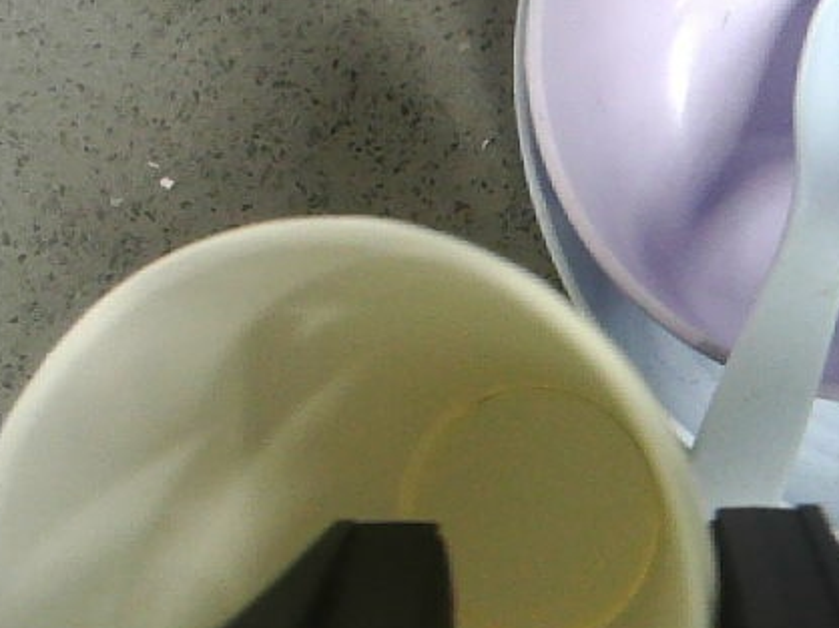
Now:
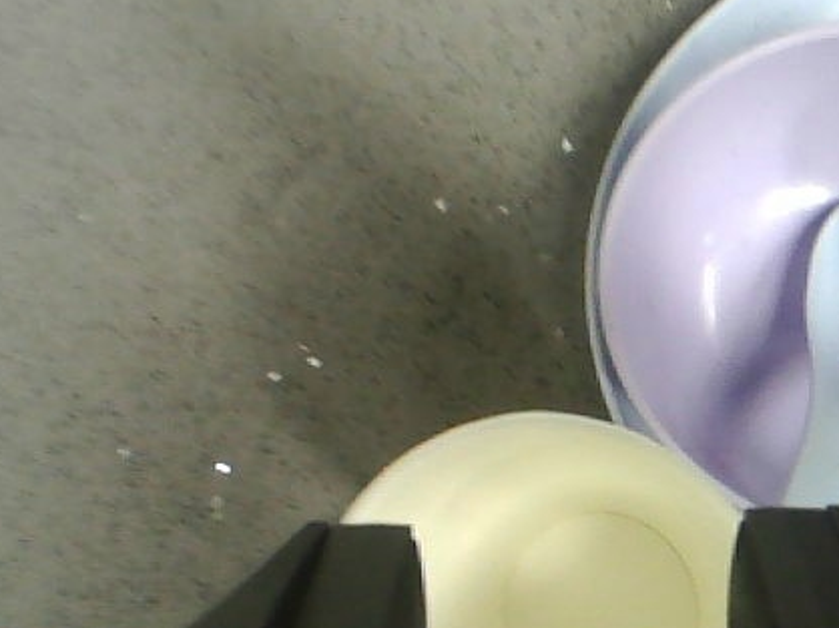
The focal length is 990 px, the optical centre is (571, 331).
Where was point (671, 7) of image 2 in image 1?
out of view
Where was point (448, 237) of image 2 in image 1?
[338, 20]
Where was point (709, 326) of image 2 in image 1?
[672, 121]
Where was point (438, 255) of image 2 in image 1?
[324, 43]
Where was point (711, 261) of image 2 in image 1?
[678, 42]
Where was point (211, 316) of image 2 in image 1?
[33, 125]
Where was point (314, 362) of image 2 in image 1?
[166, 183]
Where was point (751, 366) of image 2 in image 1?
[728, 179]
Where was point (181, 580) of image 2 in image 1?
hidden
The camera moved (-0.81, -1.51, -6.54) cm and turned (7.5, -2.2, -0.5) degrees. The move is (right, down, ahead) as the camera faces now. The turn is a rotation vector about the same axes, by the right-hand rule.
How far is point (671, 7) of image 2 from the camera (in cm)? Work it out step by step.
In image 1: out of view, so can't triangulate
Estimated depth: about 33.7 cm
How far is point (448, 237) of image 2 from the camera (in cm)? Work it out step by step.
In image 1: (338, 20)
Lens distortion: small
Without the rotation = (338, 20) rotated by (-7.5, 2.2, 0.5) degrees = (387, 158)
Parallax in y = 158 - 237 = -79 px
Pixels from centre = 158 - 331 = -173 px
Depth = (focal length * move down - pixels from centre * move ahead) / parallax = (990 * (-1.51) - (-173) * (-6.54)) / (-79) = (-1494.9 - 1131.42) / (-79) = -2626.32 / (-79) = 33.2 cm
